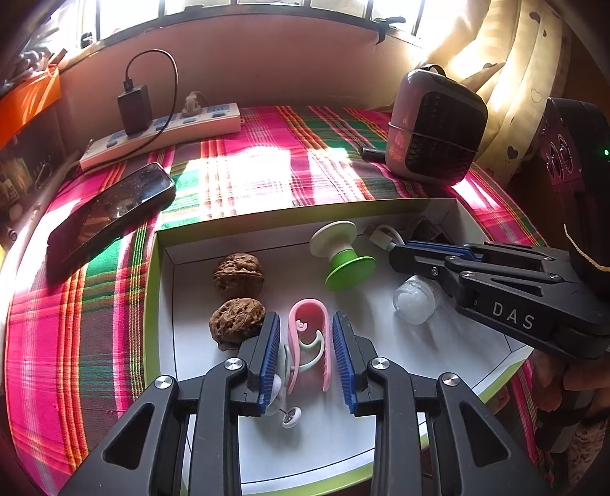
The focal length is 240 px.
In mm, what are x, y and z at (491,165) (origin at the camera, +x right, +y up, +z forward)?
(685, 347, 612)

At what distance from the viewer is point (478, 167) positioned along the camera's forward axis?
1.132 ft

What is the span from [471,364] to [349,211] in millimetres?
143

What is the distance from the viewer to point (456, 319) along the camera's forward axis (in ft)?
0.477

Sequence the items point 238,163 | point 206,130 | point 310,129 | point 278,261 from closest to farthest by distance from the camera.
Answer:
point 278,261 < point 238,163 < point 206,130 < point 310,129

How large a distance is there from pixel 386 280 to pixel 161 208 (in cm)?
19.9

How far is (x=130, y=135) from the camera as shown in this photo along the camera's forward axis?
23.2 centimetres

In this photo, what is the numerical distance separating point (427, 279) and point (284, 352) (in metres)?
0.096

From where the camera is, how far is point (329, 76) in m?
0.379

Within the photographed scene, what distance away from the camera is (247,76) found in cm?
33.9

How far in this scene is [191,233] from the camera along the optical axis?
13.1cm

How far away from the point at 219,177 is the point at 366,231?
149 millimetres

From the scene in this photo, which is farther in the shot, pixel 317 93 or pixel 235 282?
pixel 317 93

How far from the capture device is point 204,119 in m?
0.254

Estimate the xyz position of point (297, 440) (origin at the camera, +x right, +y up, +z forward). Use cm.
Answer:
(-0.4, -9.3, 9.4)

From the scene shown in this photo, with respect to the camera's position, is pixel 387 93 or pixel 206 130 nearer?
pixel 206 130

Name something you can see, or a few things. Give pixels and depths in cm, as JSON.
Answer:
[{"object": "pink U-shaped plastic clip", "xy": [309, 335], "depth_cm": 11.8}]

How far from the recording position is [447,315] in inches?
5.78
